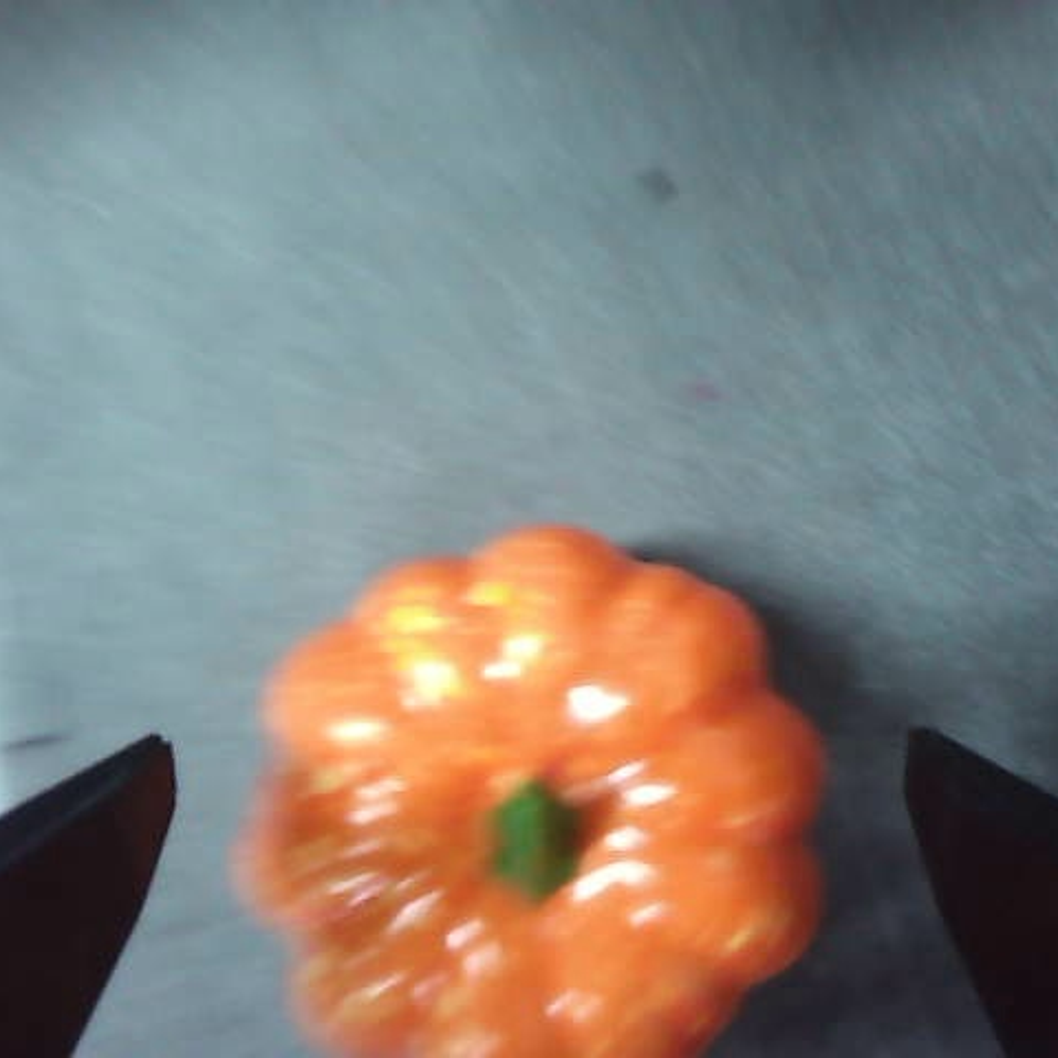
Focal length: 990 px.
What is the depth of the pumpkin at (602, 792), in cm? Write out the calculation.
True size ≈ 7.8 cm
Opposite edges: (261, 792), (818, 792)
Apparent size = 818 - 261 = 557 px
Distance = focal length × true size / apparent size = 990 × 7.8 / 557 = 13.9 cm
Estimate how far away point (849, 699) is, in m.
0.177
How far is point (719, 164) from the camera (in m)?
0.194
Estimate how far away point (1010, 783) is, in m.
0.105
